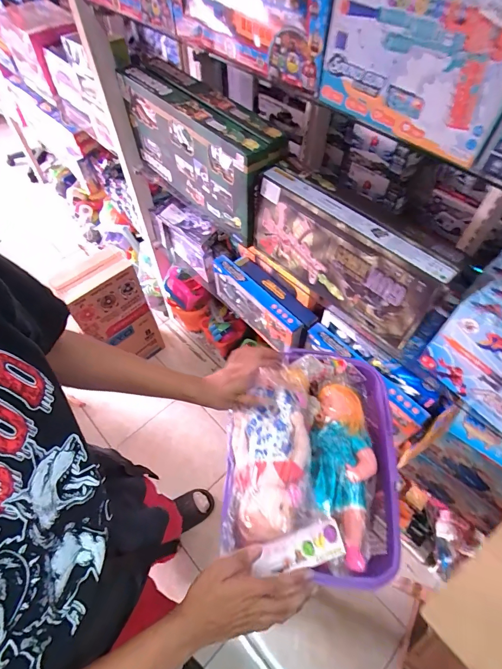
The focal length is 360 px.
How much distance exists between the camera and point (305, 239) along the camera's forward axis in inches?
30.20

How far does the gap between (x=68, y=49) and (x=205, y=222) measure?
1.887 ft

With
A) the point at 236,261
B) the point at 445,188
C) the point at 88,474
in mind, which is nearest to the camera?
the point at 88,474

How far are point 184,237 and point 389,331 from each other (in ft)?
2.543

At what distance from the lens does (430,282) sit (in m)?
0.614

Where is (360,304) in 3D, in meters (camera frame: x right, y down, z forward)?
(0.231, -0.062, 0.753)

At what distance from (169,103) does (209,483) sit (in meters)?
1.275

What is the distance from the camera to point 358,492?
1.948 ft

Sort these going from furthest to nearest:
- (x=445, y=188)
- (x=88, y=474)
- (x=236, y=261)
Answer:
(x=236, y=261), (x=445, y=188), (x=88, y=474)

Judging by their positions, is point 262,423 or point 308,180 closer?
point 262,423

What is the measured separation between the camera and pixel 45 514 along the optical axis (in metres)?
0.325

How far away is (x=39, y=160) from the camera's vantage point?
2.193 m

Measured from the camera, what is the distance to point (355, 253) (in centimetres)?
69.2

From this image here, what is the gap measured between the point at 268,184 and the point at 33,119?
1.472 meters

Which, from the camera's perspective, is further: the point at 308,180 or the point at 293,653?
the point at 293,653

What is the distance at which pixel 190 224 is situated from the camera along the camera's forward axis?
119.1 centimetres

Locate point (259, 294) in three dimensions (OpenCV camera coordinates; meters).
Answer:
(0.026, -0.118, 1.042)

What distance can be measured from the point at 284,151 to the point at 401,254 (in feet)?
1.162

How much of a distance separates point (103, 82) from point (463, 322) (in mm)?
1058

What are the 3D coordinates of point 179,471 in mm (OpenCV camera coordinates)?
(-290, 557, 1454)

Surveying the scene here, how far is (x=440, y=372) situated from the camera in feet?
2.327

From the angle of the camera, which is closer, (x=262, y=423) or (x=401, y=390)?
(x=262, y=423)

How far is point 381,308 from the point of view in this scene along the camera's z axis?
716 mm
